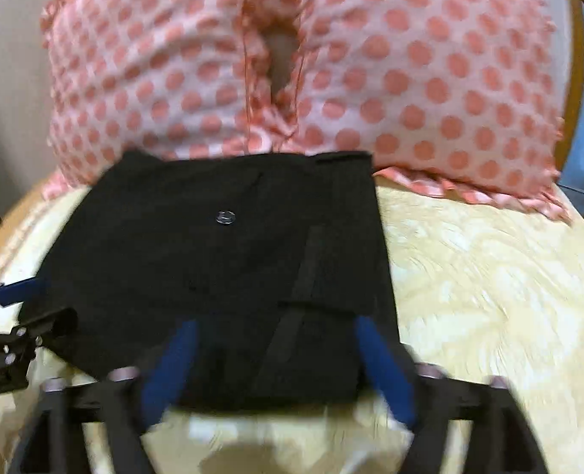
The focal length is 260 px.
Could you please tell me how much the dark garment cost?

Sorry, the photo can't show that.

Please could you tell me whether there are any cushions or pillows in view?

Yes, there are.

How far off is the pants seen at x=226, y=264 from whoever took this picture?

The image puts the pants seen at x=226, y=264 at a depth of 0.179 m.

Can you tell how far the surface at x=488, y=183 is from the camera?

The distance from the camera to the surface at x=488, y=183 is 0.255 m.

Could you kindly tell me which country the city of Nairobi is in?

Nairobi is in Kenya.

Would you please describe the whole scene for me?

A dark, folded piece of fabric with a small button lies on a cream-coloured surface that looks like a bed. Behind it are pink pillows with a polka-dot pattern and frilled edges. Blurry black and blue gripper parts appear at the bottom and left edges of the photo.

